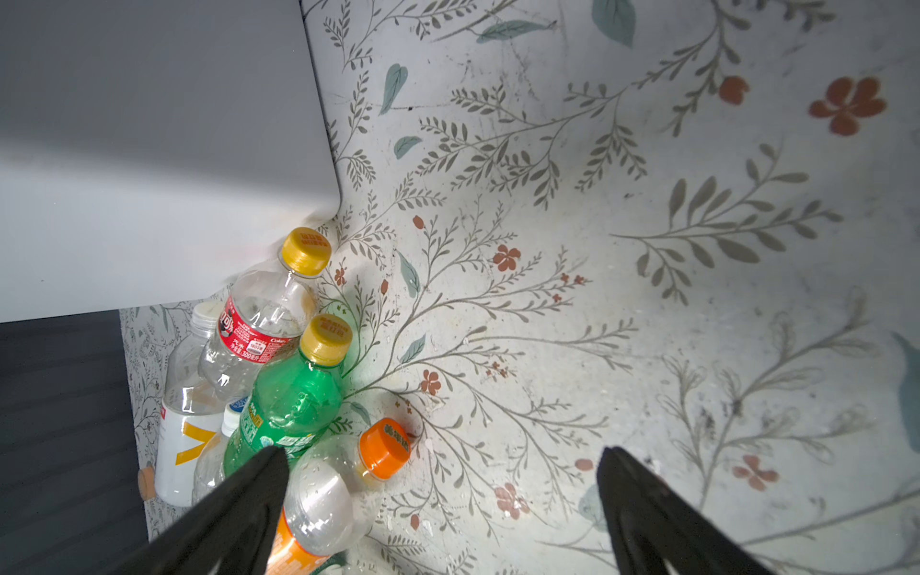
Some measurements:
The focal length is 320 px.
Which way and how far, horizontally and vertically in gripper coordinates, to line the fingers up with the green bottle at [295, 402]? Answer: left 94 millimetres, down 73 millimetres
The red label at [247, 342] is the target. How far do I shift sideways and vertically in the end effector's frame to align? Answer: left 136 millimetres, down 51 millimetres
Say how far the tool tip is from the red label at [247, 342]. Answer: 191 millimetres
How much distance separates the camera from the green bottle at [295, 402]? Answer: 209 millimetres
